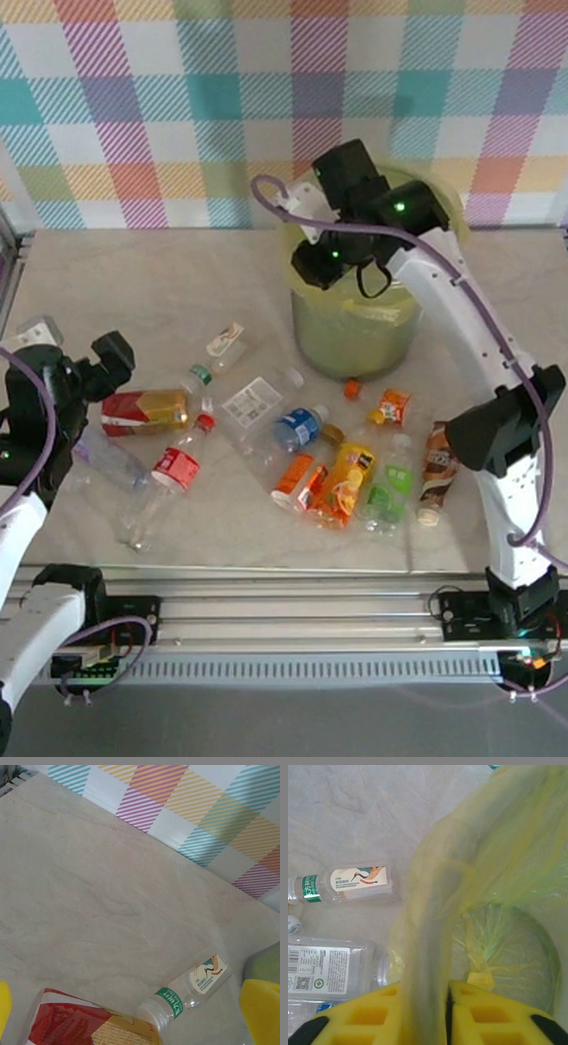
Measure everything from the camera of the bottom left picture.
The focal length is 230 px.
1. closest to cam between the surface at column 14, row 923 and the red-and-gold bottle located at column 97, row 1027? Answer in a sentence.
Of the surface at column 14, row 923 and the red-and-gold bottle located at column 97, row 1027, the camera is closer to the red-and-gold bottle located at column 97, row 1027.
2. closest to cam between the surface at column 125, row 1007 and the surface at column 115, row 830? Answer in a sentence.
Of the surface at column 125, row 1007 and the surface at column 115, row 830, the camera is closer to the surface at column 125, row 1007.
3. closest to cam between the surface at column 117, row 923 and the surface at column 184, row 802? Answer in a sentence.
Of the surface at column 117, row 923 and the surface at column 184, row 802, the camera is closer to the surface at column 117, row 923.
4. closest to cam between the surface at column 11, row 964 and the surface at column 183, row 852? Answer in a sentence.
Of the surface at column 11, row 964 and the surface at column 183, row 852, the camera is closer to the surface at column 11, row 964.
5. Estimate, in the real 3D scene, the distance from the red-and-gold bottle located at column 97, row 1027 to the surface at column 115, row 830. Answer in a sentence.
The real-world distance between the red-and-gold bottle located at column 97, row 1027 and the surface at column 115, row 830 is approximately 407 millimeters.
